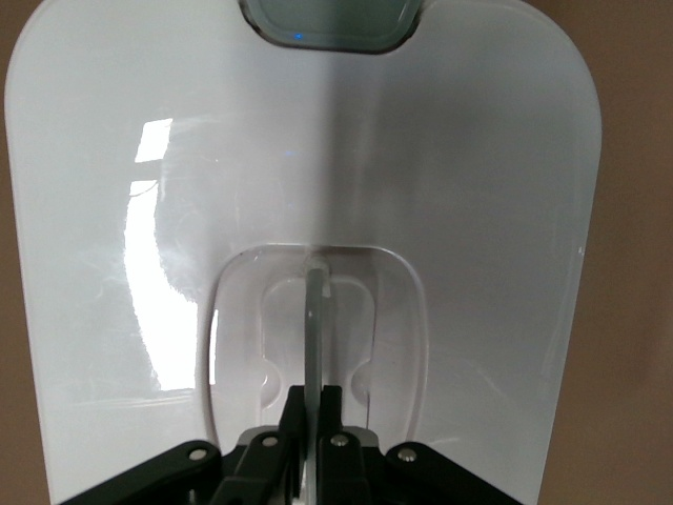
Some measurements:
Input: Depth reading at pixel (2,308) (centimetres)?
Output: 16.4
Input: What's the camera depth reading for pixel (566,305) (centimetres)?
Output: 19.1
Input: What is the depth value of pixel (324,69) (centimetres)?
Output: 15.6
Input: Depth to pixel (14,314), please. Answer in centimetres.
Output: 16.5
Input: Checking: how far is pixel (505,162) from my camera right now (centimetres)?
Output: 17.2
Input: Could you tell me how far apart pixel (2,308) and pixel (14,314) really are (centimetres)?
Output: 0.5
